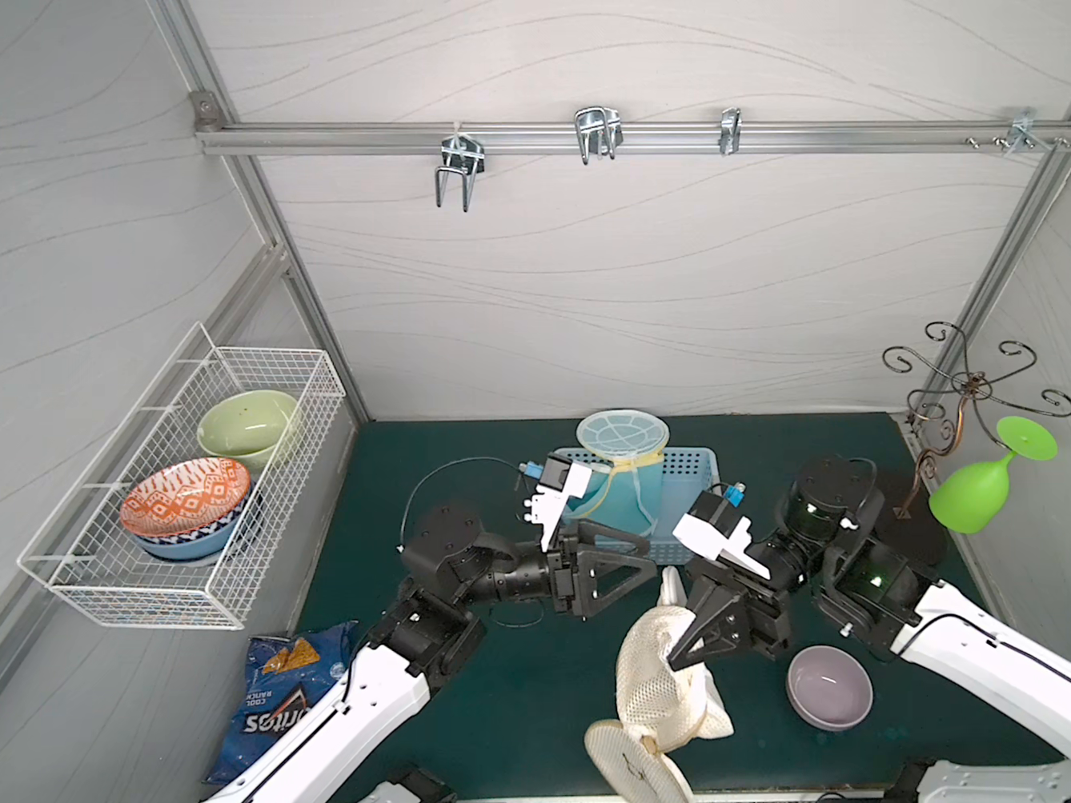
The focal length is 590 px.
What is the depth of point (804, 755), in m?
0.81
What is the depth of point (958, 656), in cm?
46.5
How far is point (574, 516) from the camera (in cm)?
98.1
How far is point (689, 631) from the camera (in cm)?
48.9
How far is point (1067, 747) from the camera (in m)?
0.43
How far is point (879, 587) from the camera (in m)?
0.51
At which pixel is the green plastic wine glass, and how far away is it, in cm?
(972, 496), 81.5 cm
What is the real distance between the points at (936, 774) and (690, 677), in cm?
36.7
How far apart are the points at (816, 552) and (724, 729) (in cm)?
17.7
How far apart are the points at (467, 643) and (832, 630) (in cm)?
32.7
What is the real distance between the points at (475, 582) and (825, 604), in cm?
32.0
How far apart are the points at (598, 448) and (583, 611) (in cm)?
54.8
